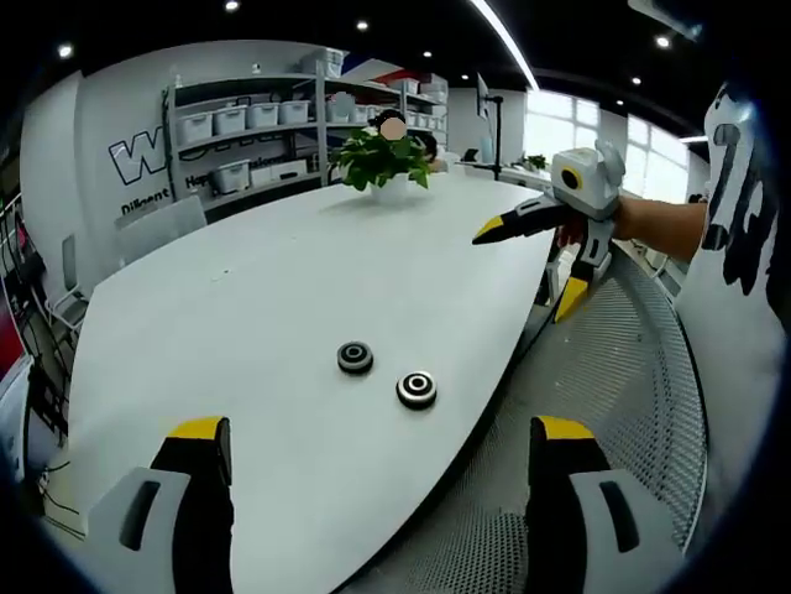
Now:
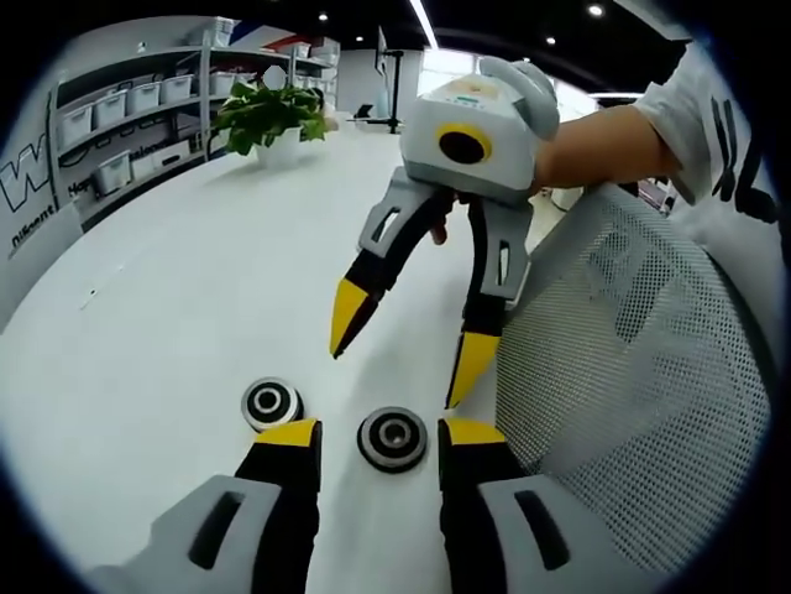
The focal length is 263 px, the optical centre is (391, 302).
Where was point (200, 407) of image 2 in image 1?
[308, 352]
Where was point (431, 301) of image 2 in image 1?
[475, 323]
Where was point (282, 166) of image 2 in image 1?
[393, 204]
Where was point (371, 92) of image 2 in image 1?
[476, 135]
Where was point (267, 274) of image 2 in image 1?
[370, 287]
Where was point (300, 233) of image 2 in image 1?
[398, 264]
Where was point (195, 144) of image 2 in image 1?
[312, 164]
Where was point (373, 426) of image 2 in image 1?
[408, 376]
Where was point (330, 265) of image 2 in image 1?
[414, 289]
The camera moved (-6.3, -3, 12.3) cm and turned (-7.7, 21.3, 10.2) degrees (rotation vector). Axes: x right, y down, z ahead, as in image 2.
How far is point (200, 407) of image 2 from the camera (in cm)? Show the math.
Match in image 1: (308, 352)
Lens distortion: too large to triangulate
Depth by eye ≈ 15.3 cm
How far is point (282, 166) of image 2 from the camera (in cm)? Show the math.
Match in image 1: (393, 204)
Lens distortion: too large to triangulate
Depth by eye ≈ 67.3 cm
